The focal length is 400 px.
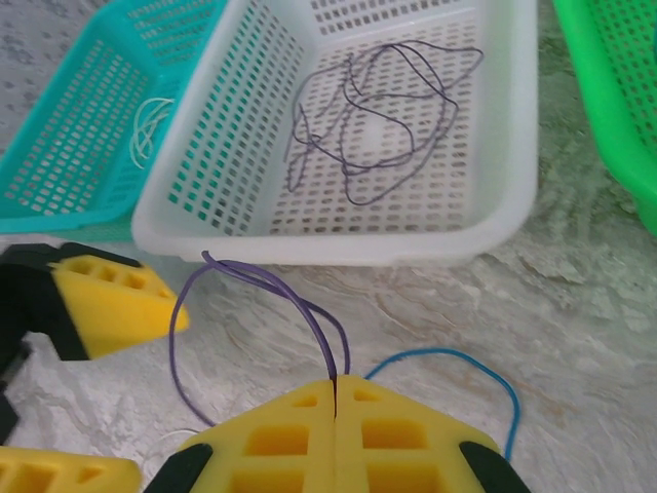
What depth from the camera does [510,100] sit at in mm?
209

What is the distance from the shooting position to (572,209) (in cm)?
27.3

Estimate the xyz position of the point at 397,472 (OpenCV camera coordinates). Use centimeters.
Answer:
(1.0, 3.3, 5.8)

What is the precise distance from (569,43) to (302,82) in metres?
0.288

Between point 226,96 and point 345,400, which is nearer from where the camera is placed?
point 345,400

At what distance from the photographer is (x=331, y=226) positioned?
0.341m

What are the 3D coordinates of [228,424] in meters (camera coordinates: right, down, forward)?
(-0.018, 0.031, 0.070)

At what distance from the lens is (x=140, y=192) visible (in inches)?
11.89

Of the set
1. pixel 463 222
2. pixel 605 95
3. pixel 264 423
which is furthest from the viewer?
pixel 463 222

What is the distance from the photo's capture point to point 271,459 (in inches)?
2.34

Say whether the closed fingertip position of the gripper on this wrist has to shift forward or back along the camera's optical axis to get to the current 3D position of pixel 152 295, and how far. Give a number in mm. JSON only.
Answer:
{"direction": "forward", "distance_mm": 100}

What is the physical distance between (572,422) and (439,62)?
315 millimetres

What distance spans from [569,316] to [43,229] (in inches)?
16.07

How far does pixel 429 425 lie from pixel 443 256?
124 mm

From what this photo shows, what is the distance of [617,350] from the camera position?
22.7 cm

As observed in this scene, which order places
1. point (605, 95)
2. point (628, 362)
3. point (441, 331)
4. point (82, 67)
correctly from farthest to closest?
point (82, 67) → point (441, 331) → point (628, 362) → point (605, 95)

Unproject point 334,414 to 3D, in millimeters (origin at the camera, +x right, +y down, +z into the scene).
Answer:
(1, 30, 73)

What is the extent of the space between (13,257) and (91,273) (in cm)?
3.2

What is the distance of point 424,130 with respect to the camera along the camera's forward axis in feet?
1.146

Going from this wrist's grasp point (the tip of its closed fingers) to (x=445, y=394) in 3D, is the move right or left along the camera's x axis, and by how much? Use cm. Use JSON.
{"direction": "right", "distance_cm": 7.2}

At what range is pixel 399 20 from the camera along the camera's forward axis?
0.415 m

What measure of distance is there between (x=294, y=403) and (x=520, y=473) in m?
0.205

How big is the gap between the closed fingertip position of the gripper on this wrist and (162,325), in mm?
136

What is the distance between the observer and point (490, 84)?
32.0 centimetres

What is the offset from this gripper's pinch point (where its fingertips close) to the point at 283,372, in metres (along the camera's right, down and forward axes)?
(-0.036, 0.060, 0.212)

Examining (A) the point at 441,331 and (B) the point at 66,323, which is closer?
(B) the point at 66,323

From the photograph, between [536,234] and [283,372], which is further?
[283,372]
